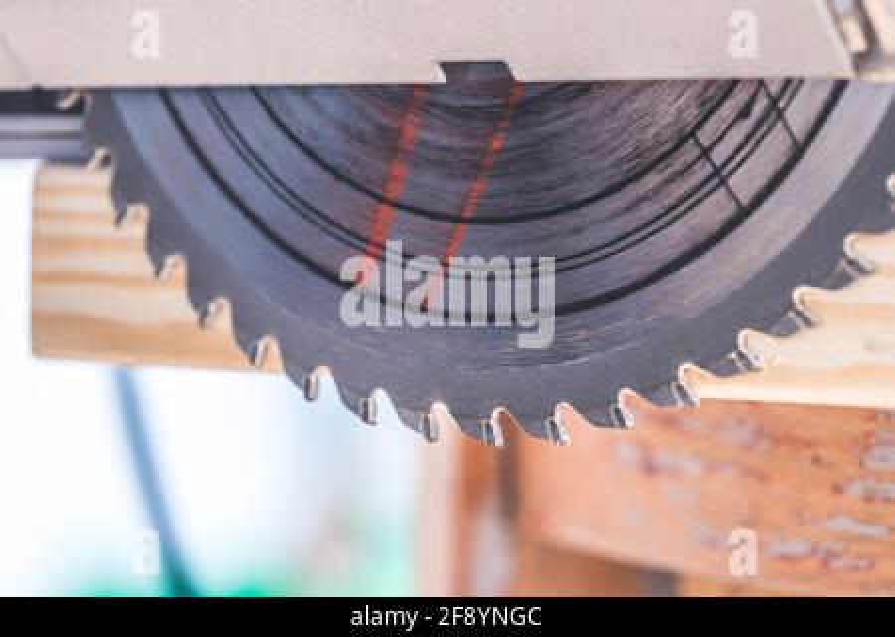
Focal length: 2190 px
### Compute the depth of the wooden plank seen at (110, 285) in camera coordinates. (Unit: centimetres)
Around 66.1 centimetres

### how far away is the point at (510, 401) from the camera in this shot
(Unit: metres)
Around 0.581 metres

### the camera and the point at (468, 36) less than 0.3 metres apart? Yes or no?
No

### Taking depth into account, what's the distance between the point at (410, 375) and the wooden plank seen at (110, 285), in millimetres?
Around 119 millimetres

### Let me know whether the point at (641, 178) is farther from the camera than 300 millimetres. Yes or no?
Yes

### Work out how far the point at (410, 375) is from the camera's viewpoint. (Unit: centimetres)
Around 58.9 centimetres

